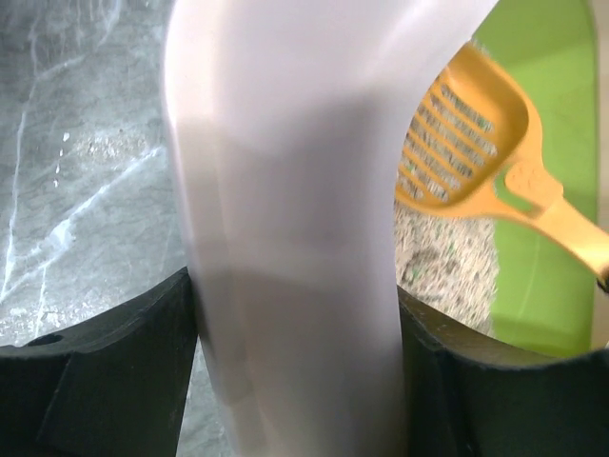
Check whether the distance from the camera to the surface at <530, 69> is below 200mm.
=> No
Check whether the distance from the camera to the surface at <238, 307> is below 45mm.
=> No
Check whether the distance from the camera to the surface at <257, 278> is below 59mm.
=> No
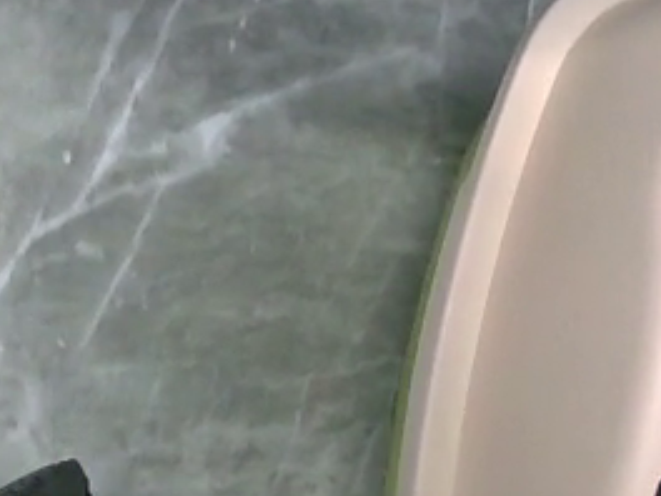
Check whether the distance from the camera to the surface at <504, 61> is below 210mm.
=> No
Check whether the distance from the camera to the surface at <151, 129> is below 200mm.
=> No
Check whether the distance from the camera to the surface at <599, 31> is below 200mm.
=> No
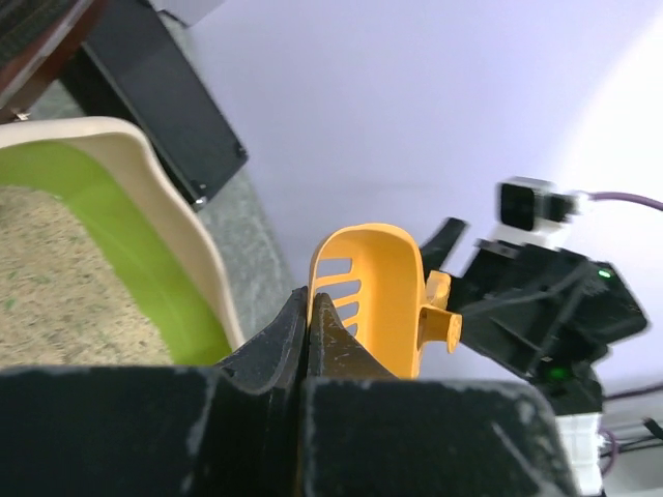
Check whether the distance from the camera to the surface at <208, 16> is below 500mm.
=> No
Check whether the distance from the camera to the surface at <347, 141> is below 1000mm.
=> Yes
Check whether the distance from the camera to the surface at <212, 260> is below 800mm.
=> Yes
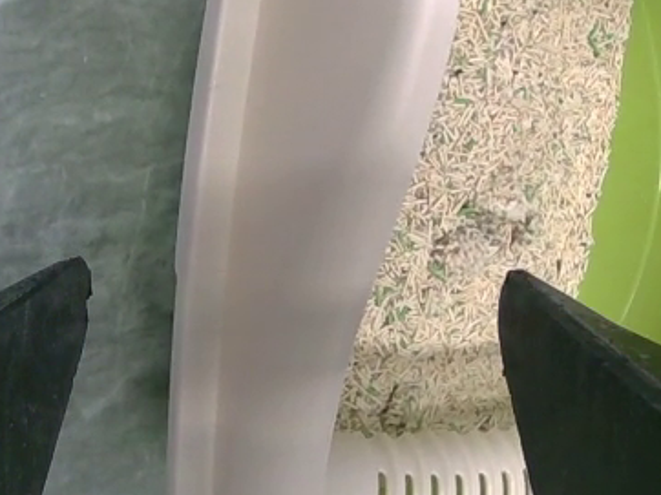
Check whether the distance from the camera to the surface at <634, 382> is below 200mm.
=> Yes
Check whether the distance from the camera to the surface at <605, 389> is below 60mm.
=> No
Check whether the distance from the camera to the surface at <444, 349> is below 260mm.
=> No
